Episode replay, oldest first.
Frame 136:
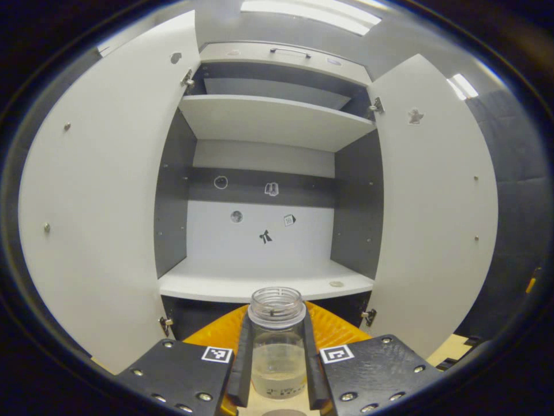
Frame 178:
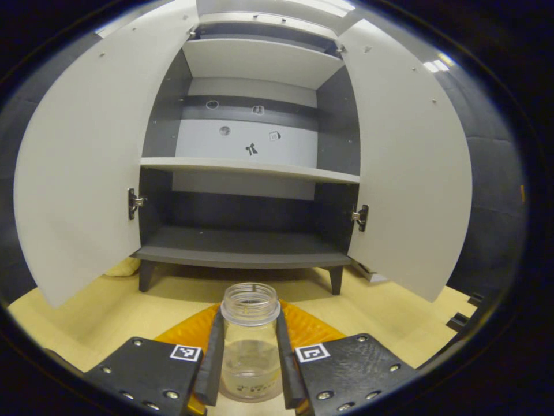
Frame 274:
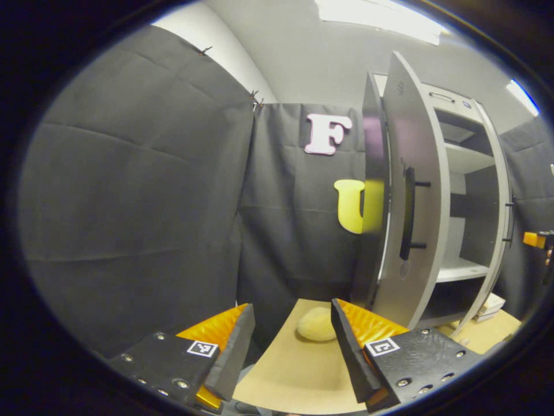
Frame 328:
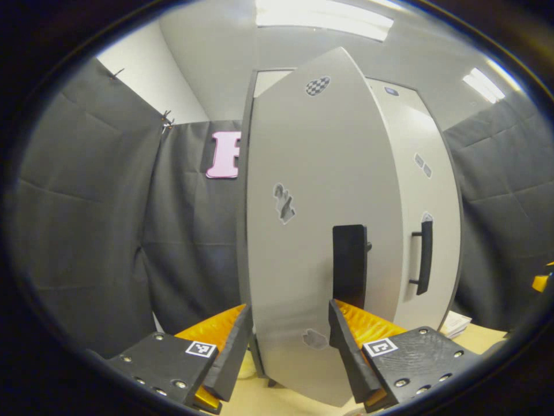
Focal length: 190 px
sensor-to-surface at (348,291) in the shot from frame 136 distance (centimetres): 35.0
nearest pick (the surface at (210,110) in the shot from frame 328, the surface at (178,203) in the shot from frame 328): surface at (178,203) in the shot from frame 328
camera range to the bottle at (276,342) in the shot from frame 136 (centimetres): 8.5
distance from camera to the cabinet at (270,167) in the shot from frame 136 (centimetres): 62.2
